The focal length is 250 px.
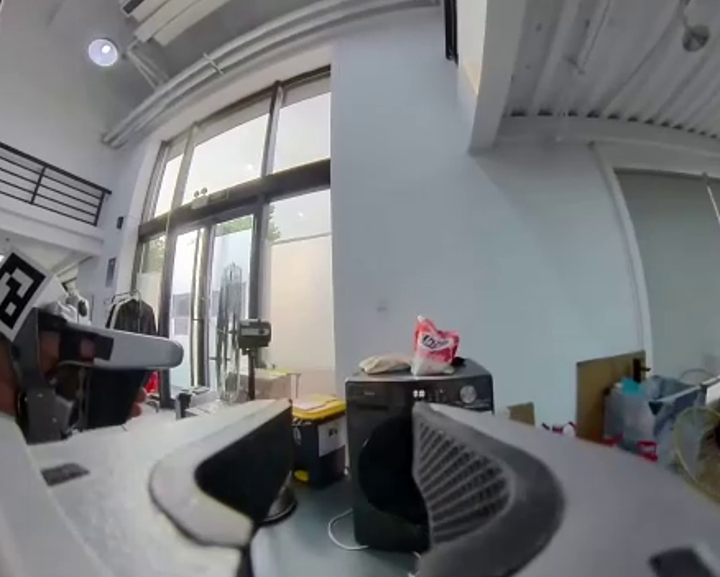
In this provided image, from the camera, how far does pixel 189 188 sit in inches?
118.74

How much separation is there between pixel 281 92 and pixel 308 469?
13.856ft

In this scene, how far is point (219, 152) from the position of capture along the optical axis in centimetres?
295.5

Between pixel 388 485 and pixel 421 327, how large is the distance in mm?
712

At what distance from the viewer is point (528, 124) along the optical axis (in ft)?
5.064

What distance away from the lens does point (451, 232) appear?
5.653 feet

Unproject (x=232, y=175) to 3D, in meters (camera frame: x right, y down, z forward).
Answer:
(-1.613, -1.429, 2.782)

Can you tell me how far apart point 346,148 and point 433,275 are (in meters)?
1.355

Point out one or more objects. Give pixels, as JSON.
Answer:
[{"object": "machine", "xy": [418, 396]}]

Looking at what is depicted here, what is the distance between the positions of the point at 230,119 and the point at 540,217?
161.49 inches

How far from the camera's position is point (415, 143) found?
187.5 centimetres

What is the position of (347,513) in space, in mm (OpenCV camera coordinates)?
(-72, 1301, 1155)

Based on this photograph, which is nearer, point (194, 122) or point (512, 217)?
point (512, 217)

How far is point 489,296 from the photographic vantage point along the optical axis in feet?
5.276

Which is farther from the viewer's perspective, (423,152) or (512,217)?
(423,152)

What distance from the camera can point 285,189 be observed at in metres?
2.471

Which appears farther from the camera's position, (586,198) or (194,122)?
(194,122)

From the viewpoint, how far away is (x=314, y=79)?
274.1 centimetres
